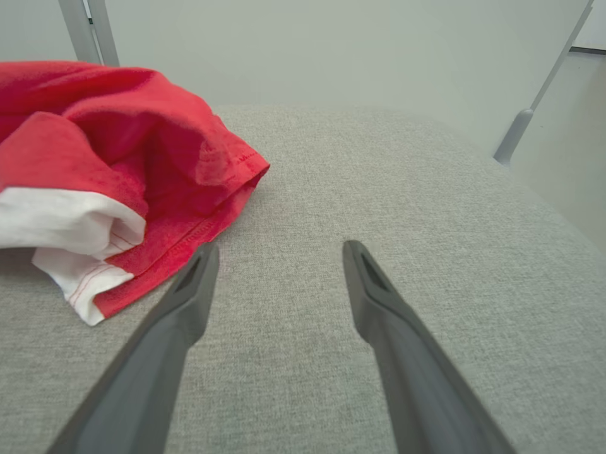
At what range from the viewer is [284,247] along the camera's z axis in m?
0.19

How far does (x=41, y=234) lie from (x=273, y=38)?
0.60m

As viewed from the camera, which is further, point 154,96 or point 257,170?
point 257,170

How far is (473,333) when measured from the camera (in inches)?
6.75

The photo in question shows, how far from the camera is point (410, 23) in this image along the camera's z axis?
2.063ft

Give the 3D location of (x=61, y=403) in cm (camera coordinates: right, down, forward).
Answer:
(-10.0, 7.4, 11.6)

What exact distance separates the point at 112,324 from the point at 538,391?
204 millimetres

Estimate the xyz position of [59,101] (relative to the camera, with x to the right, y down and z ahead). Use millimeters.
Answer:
(-121, -63, 141)

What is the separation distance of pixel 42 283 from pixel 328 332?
0.15 metres

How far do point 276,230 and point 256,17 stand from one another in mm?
540

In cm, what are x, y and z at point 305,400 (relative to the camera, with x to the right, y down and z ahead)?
(0.1, 7.5, 13.5)

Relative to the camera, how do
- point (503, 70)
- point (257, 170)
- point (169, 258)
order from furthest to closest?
point (503, 70) > point (257, 170) > point (169, 258)

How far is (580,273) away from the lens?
8.62 inches

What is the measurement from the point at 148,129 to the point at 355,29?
610mm

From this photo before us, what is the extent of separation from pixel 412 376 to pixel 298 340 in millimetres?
92

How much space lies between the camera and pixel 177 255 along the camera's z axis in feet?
0.56

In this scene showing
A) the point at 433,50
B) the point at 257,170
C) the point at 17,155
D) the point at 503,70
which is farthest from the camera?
the point at 503,70

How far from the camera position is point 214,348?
14.4 cm

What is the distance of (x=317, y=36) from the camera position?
0.61 meters

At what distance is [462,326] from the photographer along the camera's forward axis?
0.17 m

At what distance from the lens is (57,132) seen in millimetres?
124

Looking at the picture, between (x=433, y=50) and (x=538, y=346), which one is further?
(x=433, y=50)

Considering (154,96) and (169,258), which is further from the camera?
(169,258)
